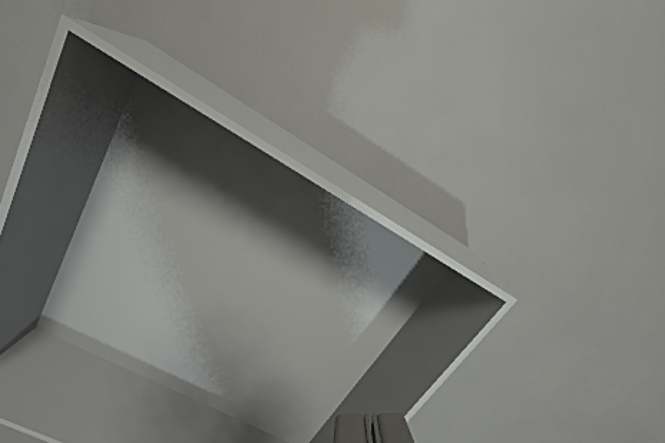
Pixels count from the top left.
Nearest to the fingers out of the bin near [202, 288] and pixel [456, 288]?
(1) the bin
(2) pixel [456, 288]
Answer: 2
How far is the fingertip position from pixel [552, 320]?
(1) 19.0cm
(2) 39.9cm
Answer: 1
